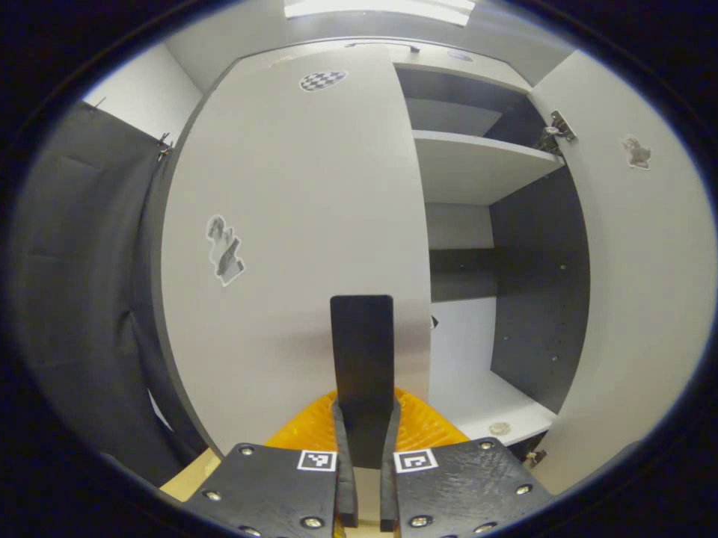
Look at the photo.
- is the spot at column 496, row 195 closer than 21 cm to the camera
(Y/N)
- N
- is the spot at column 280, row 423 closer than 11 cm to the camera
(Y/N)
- N
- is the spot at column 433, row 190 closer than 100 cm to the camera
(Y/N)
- Y
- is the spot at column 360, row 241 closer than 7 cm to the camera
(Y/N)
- N
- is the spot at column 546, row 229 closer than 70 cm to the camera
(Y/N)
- Y
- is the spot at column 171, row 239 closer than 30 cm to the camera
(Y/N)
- Y
